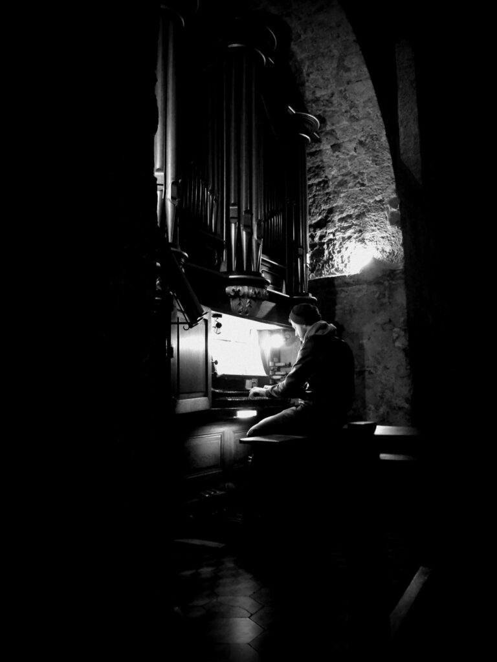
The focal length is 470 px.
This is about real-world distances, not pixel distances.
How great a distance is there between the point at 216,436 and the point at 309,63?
6.92m

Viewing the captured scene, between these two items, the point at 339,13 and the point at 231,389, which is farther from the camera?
the point at 339,13

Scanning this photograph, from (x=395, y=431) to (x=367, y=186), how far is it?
688cm

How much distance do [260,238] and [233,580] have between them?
13.9ft

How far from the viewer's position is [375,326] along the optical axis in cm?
768

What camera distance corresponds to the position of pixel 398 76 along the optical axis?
3154mm

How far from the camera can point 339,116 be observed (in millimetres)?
8516

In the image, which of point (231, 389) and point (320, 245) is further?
point (320, 245)

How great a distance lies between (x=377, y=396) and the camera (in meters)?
7.57

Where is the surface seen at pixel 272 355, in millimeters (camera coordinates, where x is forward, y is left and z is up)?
(7914, -410, -421)

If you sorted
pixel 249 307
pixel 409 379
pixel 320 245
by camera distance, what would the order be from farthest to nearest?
pixel 320 245 → pixel 409 379 → pixel 249 307

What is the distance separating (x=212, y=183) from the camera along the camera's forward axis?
6117mm

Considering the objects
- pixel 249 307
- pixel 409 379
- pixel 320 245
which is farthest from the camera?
pixel 320 245

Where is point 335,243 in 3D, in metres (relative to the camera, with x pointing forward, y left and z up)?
(8.53, -1.59, 1.60)

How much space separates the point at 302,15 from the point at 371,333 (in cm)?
567

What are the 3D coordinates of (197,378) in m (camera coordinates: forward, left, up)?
(5.12, 0.56, -0.52)

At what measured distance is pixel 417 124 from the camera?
2920 mm

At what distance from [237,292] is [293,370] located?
1611mm

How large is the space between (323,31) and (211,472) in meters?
7.59

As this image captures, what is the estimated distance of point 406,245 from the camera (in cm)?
378

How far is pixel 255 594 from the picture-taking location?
3.00 m

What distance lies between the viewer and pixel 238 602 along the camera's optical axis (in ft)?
9.46
